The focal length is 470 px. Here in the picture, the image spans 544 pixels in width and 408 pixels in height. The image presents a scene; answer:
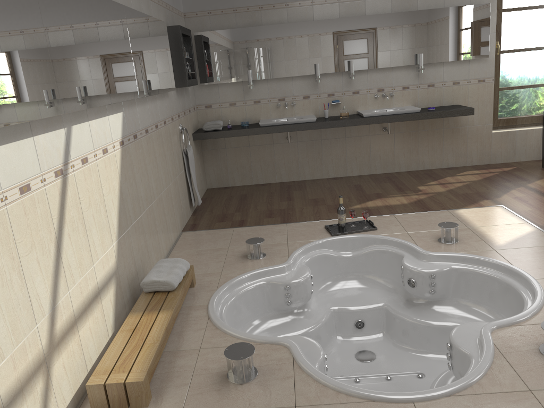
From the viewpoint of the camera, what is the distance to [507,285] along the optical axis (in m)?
3.06

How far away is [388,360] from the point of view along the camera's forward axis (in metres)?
3.33

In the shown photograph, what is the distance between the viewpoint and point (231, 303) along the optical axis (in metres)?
3.17

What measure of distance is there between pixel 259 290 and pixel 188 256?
0.78m

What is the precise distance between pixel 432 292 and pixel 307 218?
1505 mm

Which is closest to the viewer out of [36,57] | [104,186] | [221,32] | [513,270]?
[36,57]

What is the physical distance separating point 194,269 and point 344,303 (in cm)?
119

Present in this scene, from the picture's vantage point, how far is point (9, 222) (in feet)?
5.82

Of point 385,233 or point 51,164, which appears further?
point 385,233

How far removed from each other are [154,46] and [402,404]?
313 centimetres

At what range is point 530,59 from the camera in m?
5.80

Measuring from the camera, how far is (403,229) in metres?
4.00

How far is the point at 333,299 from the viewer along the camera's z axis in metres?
3.75

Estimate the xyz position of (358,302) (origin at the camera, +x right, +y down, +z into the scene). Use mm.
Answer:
(676, 767, 3667)

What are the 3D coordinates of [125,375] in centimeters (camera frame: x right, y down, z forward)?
(-66, 78, 214)

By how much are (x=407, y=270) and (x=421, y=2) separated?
11.7 ft

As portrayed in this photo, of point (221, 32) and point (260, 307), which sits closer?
point (260, 307)

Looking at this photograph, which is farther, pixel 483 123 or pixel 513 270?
pixel 483 123

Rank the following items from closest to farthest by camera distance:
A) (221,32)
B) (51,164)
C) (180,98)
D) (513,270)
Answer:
1. (51,164)
2. (513,270)
3. (180,98)
4. (221,32)

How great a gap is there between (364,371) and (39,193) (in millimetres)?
2365

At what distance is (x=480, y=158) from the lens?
5949 mm

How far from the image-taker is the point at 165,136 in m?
4.20

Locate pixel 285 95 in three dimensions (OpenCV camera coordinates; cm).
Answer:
(16, -133, 577)
